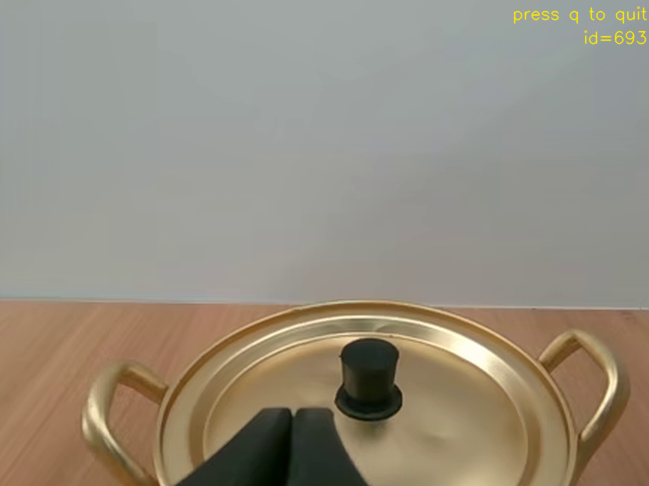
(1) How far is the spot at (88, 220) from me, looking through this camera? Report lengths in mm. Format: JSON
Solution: {"estimate_mm": 435}
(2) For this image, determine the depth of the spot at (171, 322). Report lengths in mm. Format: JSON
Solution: {"estimate_mm": 433}
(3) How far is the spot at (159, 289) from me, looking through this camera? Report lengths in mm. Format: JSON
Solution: {"estimate_mm": 458}
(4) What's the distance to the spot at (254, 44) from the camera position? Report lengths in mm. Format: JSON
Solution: {"estimate_mm": 370}
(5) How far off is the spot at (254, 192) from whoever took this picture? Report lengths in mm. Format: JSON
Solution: {"estimate_mm": 415}
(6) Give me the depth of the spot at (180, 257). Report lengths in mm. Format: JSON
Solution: {"estimate_mm": 445}
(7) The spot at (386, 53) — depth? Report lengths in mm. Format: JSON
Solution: {"estimate_mm": 367}
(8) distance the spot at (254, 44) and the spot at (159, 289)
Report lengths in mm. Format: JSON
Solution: {"estimate_mm": 200}
